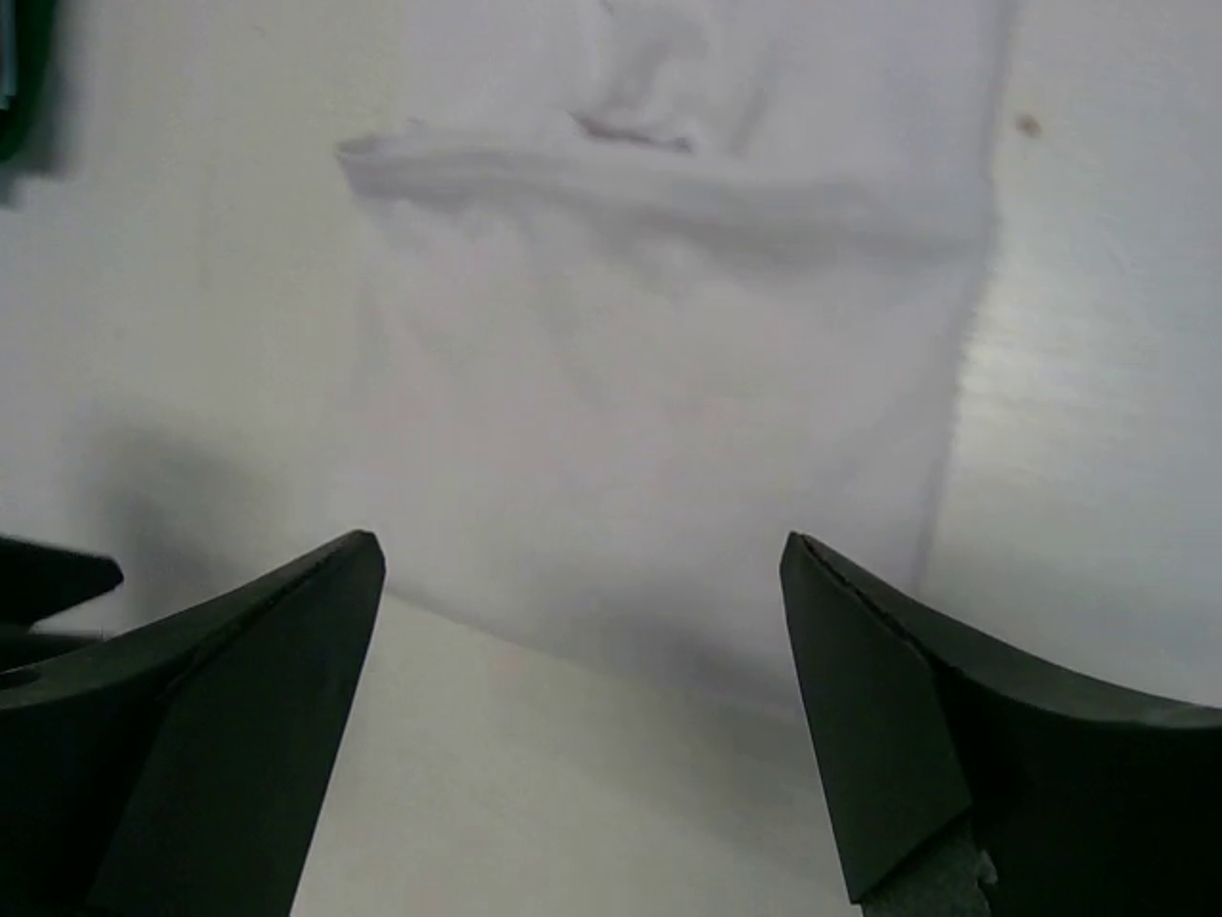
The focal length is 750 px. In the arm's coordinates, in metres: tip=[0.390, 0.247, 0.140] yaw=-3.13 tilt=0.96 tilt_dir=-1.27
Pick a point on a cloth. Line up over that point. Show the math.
Cloth: pixel (680, 230)
Going straight down, the gripper lands at: (727, 524)
Gap right in the image ≈ -0.016 m
Gap up in the image ≈ 0.104 m
Image right, in the arm's axes = (cos(yaw), sin(yaw)) = (cos(-3.13), sin(-3.13)) = (-1.000, -0.012)
Image up, in the arm's axes = (-sin(yaw), cos(yaw)) = (0.012, -1.000)
Move = gap right × image right + gap up × image up = -0.016 × (-1.000, -0.012) + 0.104 × (0.012, -1.000) = (0.017, -0.104) m
New position = tip + move = (0.390, 0.247) + (0.017, -0.104) = (0.407, 0.143) m
Distance to move = √(0.017² + (-0.104)²) = 0.105 m
Lined up already (within 0.02 m)? 0.105 ≥ 0.02, so no
